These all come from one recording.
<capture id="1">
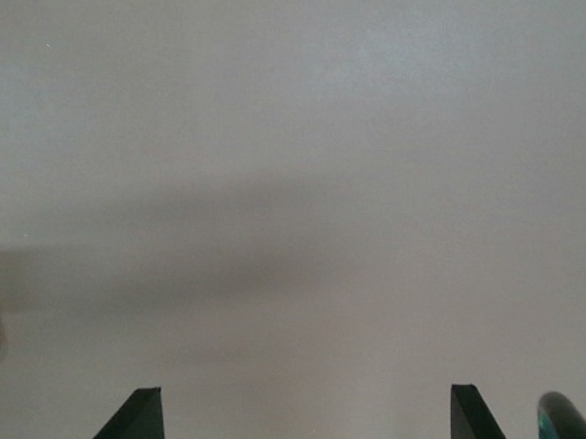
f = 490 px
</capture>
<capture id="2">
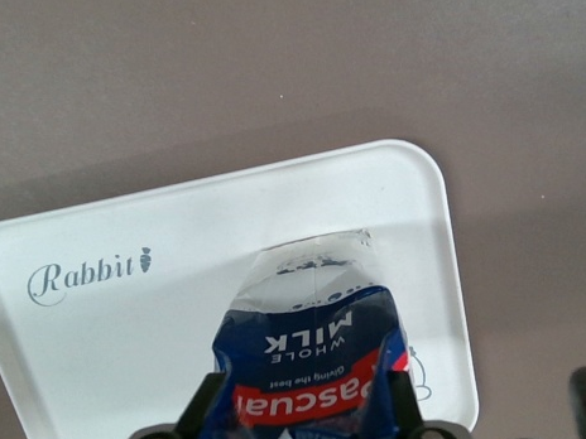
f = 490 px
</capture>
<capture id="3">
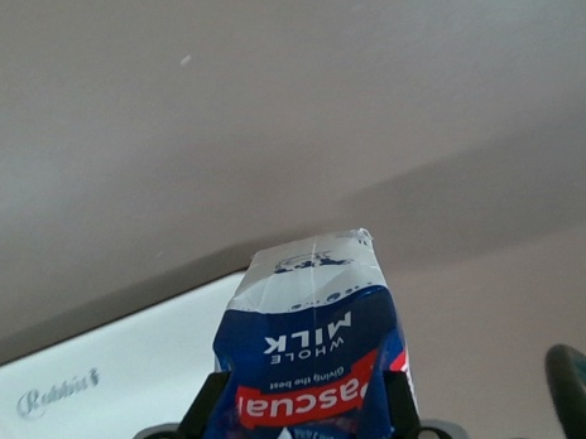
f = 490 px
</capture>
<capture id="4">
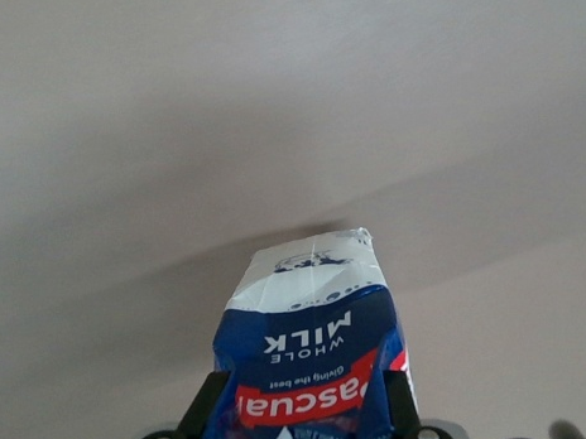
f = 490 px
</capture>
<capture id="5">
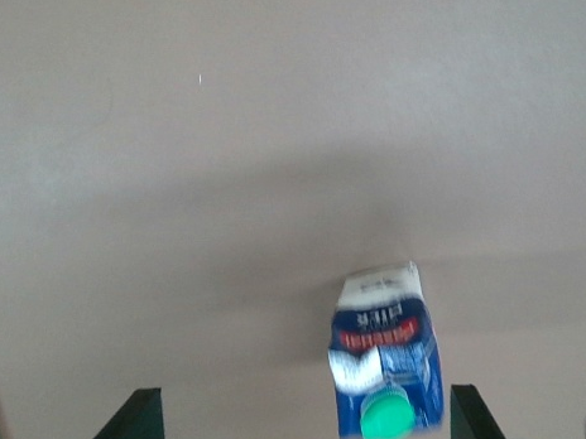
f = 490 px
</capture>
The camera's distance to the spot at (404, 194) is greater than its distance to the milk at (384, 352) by 6.1 inches.
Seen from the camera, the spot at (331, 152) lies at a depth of 18.7 inches.
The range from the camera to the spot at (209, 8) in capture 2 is 11.2 inches.
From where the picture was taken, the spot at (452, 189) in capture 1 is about 22.7 inches away.
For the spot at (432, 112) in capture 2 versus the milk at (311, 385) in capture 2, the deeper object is the spot at (432, 112) in capture 2.
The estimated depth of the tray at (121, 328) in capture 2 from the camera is 13.2 inches.
